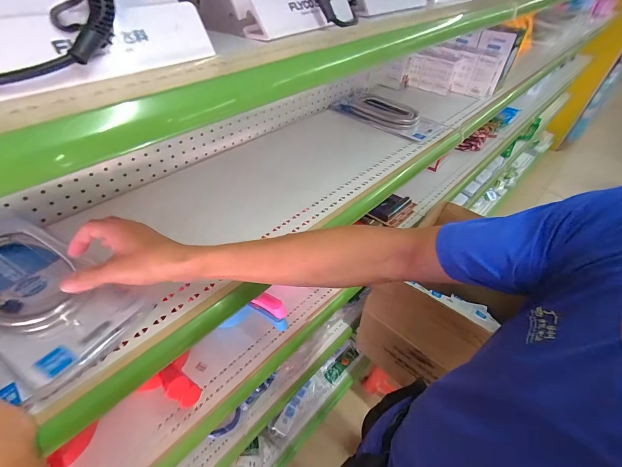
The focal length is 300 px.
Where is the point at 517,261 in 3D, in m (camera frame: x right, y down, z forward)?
(0.196, 0.026, 0.285)

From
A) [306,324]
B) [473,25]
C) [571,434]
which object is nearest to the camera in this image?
[571,434]

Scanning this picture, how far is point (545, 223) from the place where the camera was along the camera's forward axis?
0.280 m

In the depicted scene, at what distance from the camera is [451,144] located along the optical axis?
0.797m

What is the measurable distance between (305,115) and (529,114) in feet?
4.839

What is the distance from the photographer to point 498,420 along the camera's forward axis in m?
0.250

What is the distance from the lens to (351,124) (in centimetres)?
84.5

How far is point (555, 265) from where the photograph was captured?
26.5 cm

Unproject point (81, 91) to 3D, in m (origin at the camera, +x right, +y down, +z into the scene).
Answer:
(-0.168, -0.103, 0.220)

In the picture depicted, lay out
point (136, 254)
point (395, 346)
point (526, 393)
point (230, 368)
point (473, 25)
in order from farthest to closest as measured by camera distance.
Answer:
point (395, 346) > point (230, 368) > point (473, 25) > point (136, 254) > point (526, 393)

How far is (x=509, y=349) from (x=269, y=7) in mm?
430

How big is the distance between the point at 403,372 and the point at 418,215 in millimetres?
520

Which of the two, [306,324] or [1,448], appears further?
[306,324]

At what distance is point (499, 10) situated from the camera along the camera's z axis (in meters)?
0.598

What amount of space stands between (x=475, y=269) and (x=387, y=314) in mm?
568

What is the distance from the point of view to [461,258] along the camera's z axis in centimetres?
31.5

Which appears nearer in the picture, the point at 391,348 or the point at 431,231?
the point at 431,231

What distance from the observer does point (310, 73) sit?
1.022ft

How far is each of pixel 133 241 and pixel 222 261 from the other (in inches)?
3.88

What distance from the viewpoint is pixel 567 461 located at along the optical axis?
188mm

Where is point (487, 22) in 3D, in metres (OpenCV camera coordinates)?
(0.340, -0.407, 0.582)

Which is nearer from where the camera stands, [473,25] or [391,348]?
[473,25]

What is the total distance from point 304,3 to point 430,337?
0.770 meters
